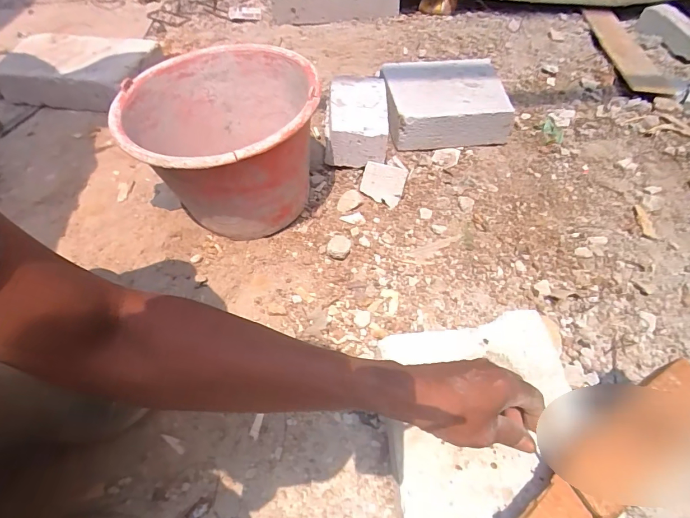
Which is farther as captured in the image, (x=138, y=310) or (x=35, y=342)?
(x=138, y=310)

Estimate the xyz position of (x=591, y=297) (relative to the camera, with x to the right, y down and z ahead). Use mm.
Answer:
(353, 55, 559)

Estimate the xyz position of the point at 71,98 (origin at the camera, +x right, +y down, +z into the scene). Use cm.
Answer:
(-57.4, -33.6, 82.1)

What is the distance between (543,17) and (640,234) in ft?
2.355

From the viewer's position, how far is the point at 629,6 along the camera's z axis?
101.1 centimetres

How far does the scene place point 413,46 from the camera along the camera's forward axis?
3.186 ft

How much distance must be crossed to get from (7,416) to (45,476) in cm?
7.6

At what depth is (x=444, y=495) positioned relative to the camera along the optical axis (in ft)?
1.212

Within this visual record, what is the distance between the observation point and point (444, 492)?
1.214 ft

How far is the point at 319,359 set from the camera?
0.313 m

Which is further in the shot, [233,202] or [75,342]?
[233,202]

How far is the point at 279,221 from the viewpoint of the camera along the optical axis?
0.623m

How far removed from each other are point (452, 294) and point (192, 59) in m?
0.533

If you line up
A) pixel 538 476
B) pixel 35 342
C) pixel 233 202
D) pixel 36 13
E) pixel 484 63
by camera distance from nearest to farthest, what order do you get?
pixel 35 342
pixel 538 476
pixel 233 202
pixel 484 63
pixel 36 13

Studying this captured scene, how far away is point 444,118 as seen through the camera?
2.294 feet

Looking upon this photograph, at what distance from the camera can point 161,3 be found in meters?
1.245

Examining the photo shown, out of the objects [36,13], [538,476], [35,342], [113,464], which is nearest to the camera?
[35,342]

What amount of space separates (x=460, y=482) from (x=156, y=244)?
0.542 meters

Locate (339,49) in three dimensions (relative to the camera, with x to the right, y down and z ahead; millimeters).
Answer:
(-14, -537, 1004)

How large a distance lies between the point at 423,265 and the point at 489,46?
25.84 inches

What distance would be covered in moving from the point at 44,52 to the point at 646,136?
1.279 meters

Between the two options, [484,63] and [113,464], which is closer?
[113,464]

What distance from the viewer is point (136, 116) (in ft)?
1.830
